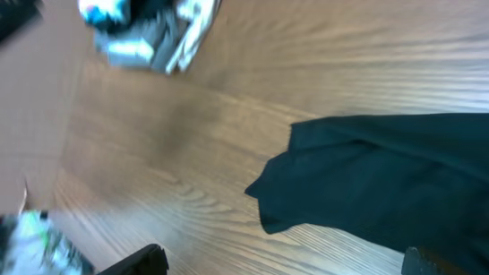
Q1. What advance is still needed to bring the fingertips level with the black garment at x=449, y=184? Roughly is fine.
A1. About 0.17 meters

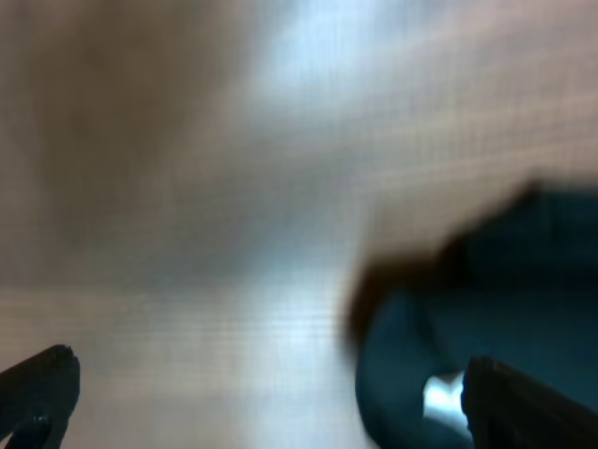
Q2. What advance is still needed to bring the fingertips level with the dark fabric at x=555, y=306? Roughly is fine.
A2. About 0.09 meters

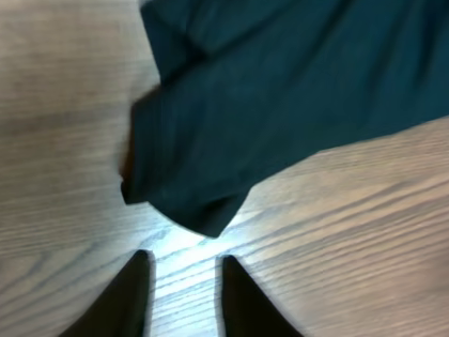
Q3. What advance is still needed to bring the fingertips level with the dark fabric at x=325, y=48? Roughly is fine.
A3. About 0.13 meters

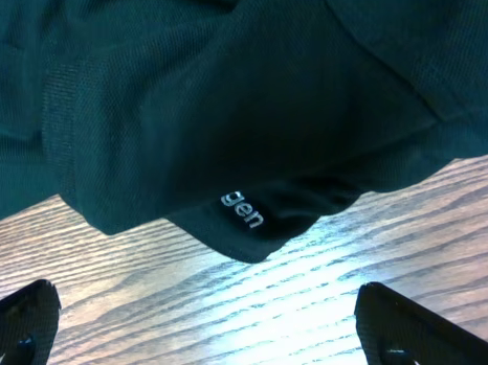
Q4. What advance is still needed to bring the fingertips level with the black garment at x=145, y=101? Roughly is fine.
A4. About 0.05 meters

